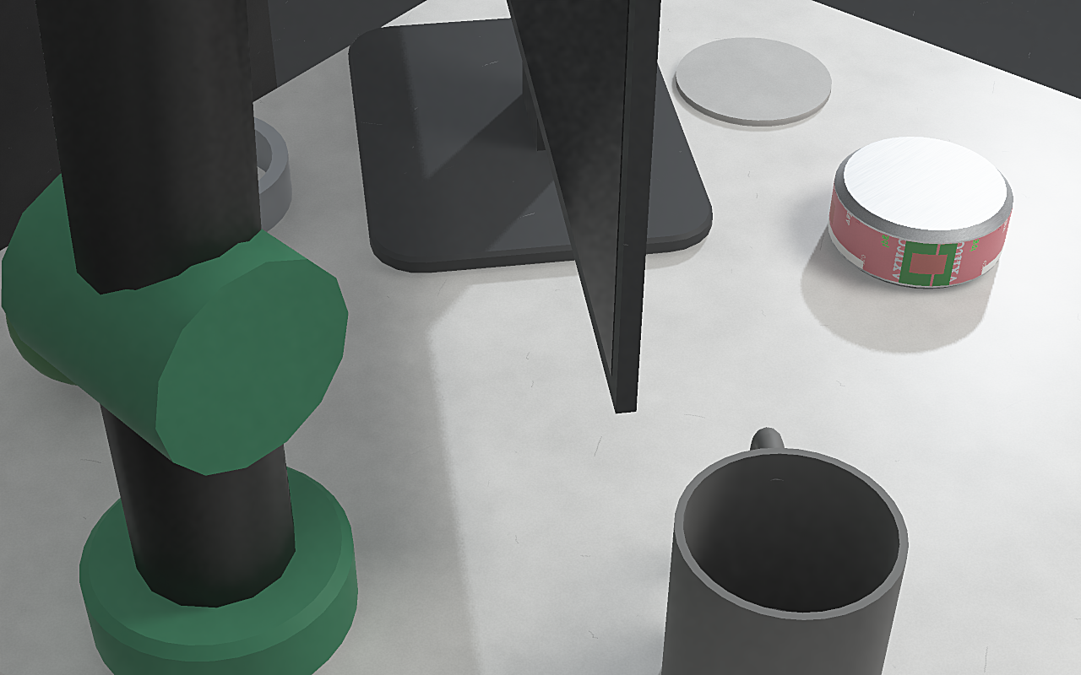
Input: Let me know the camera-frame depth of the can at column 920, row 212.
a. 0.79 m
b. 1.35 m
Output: a
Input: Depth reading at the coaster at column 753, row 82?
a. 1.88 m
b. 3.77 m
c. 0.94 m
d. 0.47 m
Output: c
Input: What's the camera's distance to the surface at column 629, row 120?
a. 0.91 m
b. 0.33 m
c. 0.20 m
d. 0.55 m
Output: d
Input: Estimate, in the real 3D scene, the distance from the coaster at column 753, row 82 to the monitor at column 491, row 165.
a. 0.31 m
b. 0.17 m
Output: b
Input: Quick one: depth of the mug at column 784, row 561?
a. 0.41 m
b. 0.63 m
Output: b
